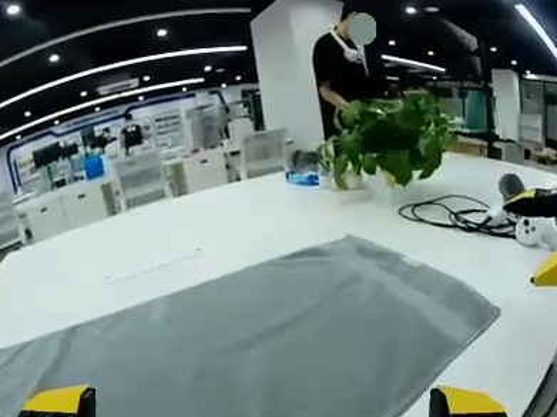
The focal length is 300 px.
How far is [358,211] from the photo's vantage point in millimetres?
740

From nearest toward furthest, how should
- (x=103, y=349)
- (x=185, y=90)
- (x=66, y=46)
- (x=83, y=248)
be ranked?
(x=103, y=349) → (x=83, y=248) → (x=66, y=46) → (x=185, y=90)

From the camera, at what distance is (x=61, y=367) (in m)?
0.282

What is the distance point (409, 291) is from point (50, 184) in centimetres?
638.2

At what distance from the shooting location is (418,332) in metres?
0.304

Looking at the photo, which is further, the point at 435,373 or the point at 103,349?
the point at 103,349

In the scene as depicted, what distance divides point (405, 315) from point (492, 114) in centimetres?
179.6

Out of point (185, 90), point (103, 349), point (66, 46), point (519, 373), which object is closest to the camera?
point (519, 373)

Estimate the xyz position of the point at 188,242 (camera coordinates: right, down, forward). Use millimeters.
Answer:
(-202, 73, 658)

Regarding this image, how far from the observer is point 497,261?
426 millimetres

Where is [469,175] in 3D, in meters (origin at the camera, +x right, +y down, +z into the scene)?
(0.780, -0.166, 1.068)

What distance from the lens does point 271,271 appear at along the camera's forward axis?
49.1 centimetres

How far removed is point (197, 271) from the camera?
1.708 ft

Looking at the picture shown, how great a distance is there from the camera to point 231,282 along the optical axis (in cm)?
46.8

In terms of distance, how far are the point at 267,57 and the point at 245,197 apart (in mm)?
3462

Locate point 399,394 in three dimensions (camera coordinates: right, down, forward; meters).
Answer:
(0.115, 0.168, 0.225)

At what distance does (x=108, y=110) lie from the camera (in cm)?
558.5

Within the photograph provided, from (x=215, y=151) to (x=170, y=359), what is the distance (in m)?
2.784

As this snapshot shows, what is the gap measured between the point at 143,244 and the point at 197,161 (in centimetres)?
229.4

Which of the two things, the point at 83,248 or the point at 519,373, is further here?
the point at 83,248

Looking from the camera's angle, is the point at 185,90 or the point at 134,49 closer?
the point at 134,49

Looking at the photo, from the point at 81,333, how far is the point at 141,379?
0.547 ft

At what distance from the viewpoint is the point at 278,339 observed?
0.328 m
